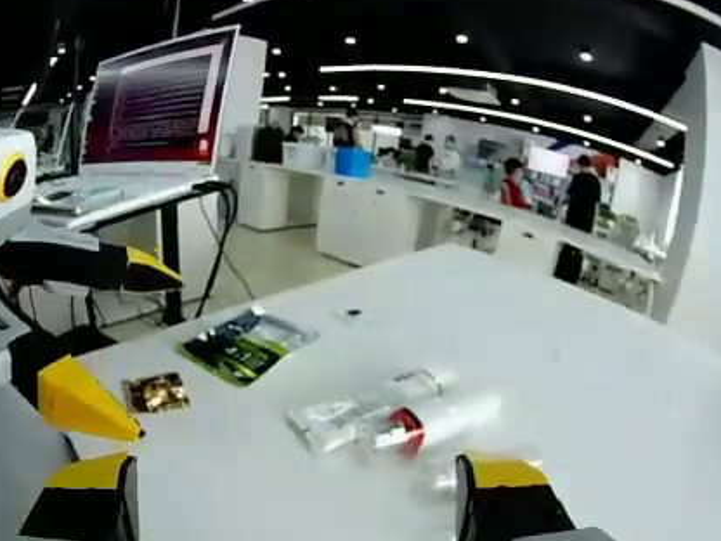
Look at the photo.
the point at (181,540) depth estimate (centimeters)	18
camera-to-point at (352,189) distance (centimeters)	301
lens-to-point at (189,264) distance (centimeters)	195
the point at (200,385) camera distance (centimeters)	34
dist the point at (555,139) to the point at (44,436) (centimeters)	664
estimated 3D distance, the point at (432,453) to the point at (189,264) (centimeters)	196
depth order the point at (555,139) vs the point at (44,436) - farther	point at (555,139)
